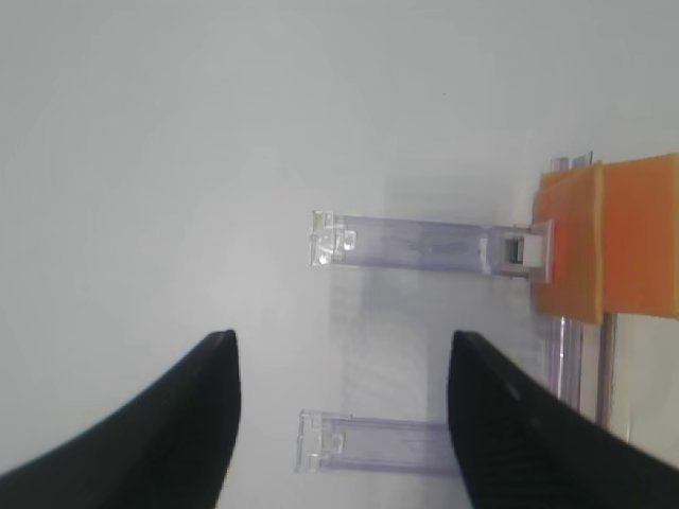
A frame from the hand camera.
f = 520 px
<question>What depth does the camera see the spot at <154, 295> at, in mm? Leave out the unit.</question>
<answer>365</answer>
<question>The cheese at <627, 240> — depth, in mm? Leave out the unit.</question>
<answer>300</answer>
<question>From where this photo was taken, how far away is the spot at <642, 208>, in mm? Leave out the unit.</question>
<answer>296</answer>
